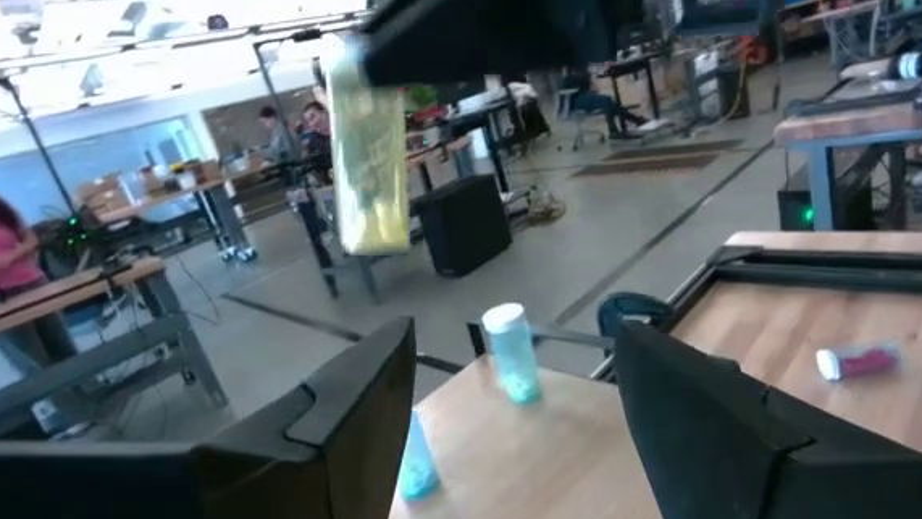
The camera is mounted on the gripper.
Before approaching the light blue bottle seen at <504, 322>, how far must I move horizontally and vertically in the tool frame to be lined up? In the gripper's own frame, pointing the fingers straight at the light blue bottle seen at <504, 322> calls for a shift of 0.6 cm right and 9.7 cm down.
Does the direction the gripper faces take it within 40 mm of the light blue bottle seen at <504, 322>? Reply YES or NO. NO.
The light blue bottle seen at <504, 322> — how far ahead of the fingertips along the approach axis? Along where the gripper points, the separation between its tips and the light blue bottle seen at <504, 322> is 19.7 cm.
